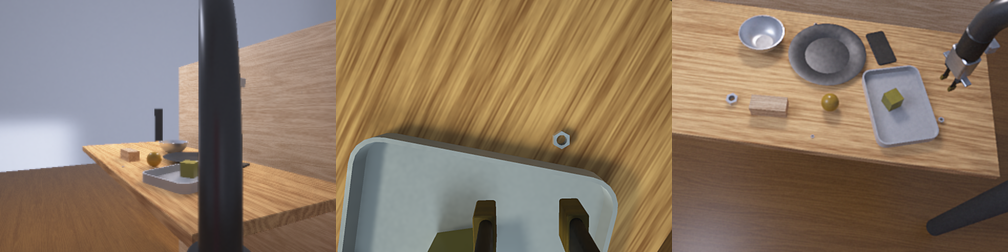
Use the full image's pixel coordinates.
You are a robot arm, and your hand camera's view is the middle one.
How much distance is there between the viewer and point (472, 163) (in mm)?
273

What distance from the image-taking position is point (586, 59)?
0.856ft

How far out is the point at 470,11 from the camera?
0.257 m

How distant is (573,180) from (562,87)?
0.324ft

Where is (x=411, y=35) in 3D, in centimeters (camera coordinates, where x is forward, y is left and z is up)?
(26.1, 9.3, 9.1)

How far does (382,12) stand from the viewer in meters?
0.258

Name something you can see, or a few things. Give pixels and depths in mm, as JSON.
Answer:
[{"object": "tray", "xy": [447, 191], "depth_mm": 277}, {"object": "nut", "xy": [564, 143], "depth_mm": 266}]

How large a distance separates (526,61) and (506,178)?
0.124 metres

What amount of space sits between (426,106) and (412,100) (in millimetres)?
15

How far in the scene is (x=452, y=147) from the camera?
260mm

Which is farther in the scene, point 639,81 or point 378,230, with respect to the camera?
point 378,230

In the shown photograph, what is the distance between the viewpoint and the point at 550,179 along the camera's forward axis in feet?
0.898

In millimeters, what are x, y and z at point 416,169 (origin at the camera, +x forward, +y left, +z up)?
(275, 93, -47)

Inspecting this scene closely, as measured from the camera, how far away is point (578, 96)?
0.266 metres

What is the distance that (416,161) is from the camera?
0.897 feet

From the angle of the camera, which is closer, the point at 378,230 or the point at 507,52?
the point at 507,52

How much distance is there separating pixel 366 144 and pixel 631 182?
27.4 centimetres

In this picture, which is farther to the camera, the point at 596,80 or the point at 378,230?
the point at 378,230
